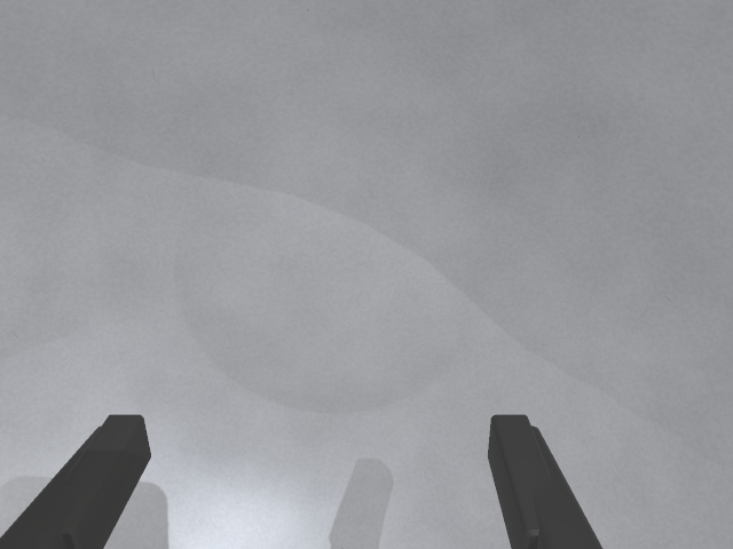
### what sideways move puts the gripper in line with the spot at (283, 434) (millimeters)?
15 millimeters left

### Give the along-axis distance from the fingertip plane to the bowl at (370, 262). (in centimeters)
4.8 centimeters

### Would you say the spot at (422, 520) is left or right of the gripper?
right

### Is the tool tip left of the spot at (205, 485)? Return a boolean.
false

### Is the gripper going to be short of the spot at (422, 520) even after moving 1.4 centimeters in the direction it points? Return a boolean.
true

